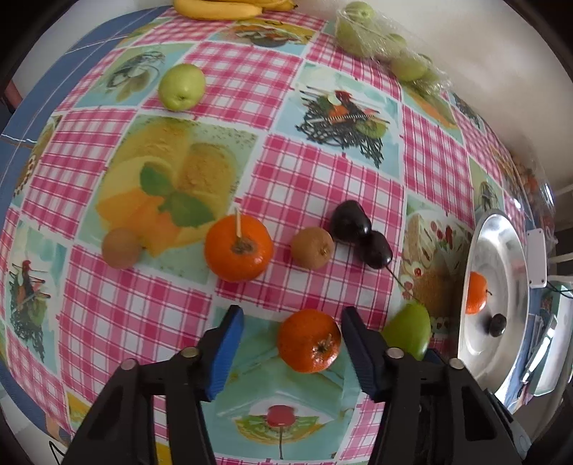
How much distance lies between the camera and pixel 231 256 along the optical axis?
0.103m

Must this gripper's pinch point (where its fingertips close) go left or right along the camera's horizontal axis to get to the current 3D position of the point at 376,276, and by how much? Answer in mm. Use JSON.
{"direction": "right", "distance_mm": 64}

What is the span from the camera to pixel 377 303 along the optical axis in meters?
0.150

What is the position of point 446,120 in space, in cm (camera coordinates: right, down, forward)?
(22.5, -19.0, 21.6)

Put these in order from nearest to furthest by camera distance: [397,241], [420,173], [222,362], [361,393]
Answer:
[222,362] < [361,393] < [397,241] < [420,173]

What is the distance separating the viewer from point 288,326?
0.114 meters

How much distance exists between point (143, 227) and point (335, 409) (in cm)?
18.7

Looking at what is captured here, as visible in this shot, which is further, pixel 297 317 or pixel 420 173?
pixel 420 173

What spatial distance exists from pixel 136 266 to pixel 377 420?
8.63 inches

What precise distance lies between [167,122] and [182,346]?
167mm

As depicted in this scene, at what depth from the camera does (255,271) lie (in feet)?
0.363

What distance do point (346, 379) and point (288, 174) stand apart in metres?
0.153

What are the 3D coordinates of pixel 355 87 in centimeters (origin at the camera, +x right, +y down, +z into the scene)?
(7.0, -17.7, 18.1)

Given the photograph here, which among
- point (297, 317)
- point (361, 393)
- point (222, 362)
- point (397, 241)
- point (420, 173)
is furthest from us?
point (420, 173)

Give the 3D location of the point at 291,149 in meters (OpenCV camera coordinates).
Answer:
(0.001, -0.077, 0.153)

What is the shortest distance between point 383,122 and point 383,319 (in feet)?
0.615

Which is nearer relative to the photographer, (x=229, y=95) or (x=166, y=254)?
(x=166, y=254)

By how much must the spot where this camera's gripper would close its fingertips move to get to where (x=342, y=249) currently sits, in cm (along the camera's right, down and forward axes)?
(3.7, -3.6, 2.0)

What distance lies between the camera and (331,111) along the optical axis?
6.64 inches

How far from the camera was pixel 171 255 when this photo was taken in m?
0.125

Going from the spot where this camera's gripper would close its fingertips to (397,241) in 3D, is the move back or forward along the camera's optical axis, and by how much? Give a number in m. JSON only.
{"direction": "forward", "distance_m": 0.032}

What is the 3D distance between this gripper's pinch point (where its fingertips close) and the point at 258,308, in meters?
0.019

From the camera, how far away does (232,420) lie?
0.114 meters

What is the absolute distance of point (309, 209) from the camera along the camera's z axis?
14.9 centimetres

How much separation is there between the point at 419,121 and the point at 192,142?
24.6 cm

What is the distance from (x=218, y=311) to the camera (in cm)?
12.6

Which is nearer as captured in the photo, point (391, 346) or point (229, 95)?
point (391, 346)
